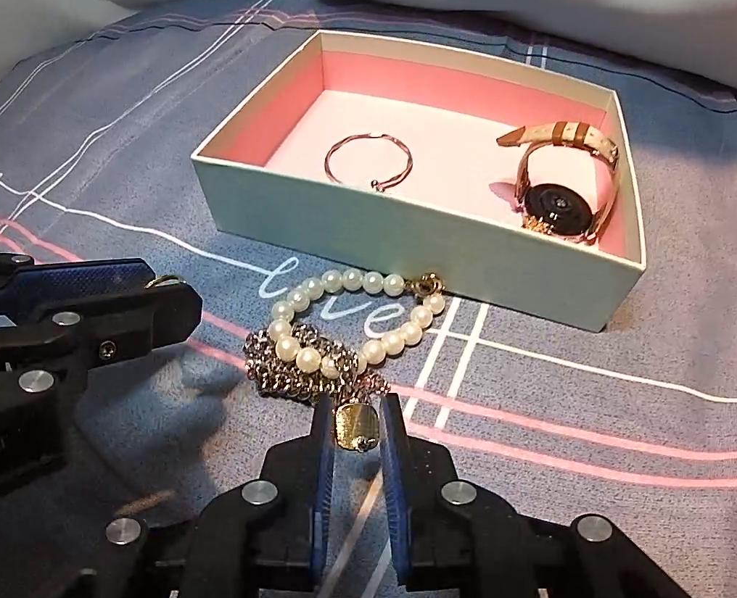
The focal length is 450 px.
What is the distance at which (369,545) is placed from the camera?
0.457ft

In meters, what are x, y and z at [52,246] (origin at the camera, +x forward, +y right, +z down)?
(0.228, -0.198, -0.032)

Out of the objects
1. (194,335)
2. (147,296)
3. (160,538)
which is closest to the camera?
(160,538)

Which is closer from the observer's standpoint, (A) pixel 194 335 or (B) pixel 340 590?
(B) pixel 340 590

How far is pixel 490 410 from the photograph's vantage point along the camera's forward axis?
169 millimetres

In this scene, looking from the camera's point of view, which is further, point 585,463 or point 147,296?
point 585,463

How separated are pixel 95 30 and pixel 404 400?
706 millimetres

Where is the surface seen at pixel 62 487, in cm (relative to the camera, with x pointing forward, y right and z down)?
(13.8, -12.4, 7.8)

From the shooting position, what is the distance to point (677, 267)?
20.0 centimetres

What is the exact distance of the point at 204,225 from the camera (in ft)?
0.74

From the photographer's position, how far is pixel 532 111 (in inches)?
10.18

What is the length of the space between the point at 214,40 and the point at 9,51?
39.2 cm

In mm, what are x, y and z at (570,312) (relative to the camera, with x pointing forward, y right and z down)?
(182, 89, 6)

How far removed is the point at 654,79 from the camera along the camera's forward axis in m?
0.30

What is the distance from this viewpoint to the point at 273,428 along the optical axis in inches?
6.52

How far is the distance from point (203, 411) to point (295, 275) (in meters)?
0.07

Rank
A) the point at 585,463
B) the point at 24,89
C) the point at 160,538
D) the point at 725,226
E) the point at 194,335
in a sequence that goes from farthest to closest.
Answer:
the point at 24,89
the point at 725,226
the point at 194,335
the point at 585,463
the point at 160,538

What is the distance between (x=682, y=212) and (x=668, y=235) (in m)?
0.03

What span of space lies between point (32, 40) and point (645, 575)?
0.80 m

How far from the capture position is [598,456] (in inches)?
5.92

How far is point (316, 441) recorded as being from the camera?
98mm

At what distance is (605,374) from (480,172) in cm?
13.7

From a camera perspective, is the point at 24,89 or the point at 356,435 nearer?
the point at 356,435
